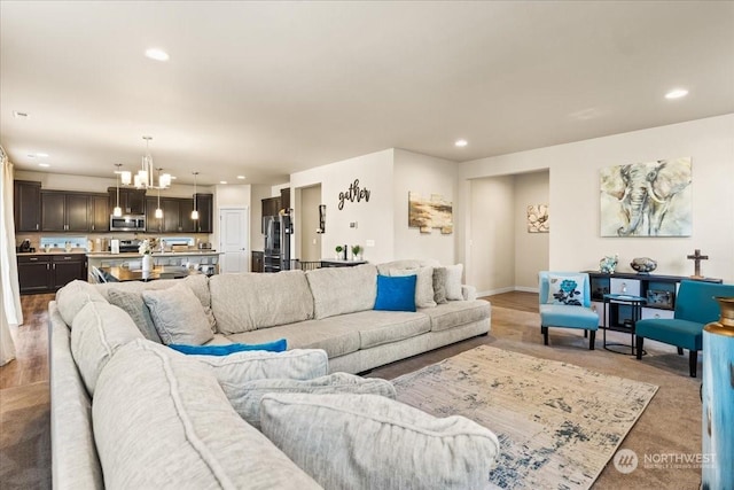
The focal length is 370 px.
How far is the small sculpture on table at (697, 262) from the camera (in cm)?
429.1
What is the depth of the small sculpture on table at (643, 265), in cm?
466.4
